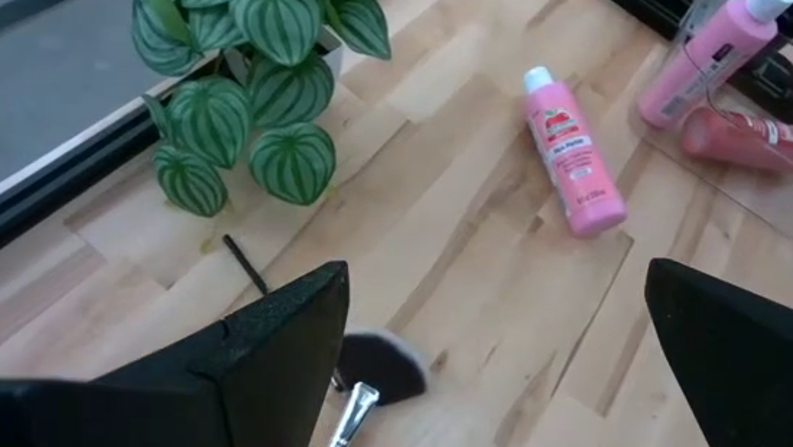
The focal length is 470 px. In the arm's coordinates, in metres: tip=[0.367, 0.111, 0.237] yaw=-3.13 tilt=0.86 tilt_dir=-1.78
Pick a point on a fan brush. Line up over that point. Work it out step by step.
Fan brush: at (373, 372)
Where the gripper would land: (386, 384)
Gap right in the image ~ -0.010 m
Gap up in the image ~ 0.007 m
Image right, in the arm's axes = (cos(yaw), sin(yaw)) = (cos(-3.13), sin(-3.13)) = (-1.000, -0.012)
Image up, in the arm's axes = (-sin(yaw), cos(yaw)) = (0.012, -1.000)
Move = gap right * image right + gap up * image up = -0.010 * (-1.000, -0.012) + 0.007 * (0.012, -1.000) = (0.010, -0.007) m
Goal = tip + move = (0.367, 0.111) + (0.010, -0.007) = (0.377, 0.104) m
Length of the move = sqrt(0.010**2 + (-0.007)**2) = 0.012 m
Lined up before moving (within 0.02 m)? 0.012 < 0.02, so yes
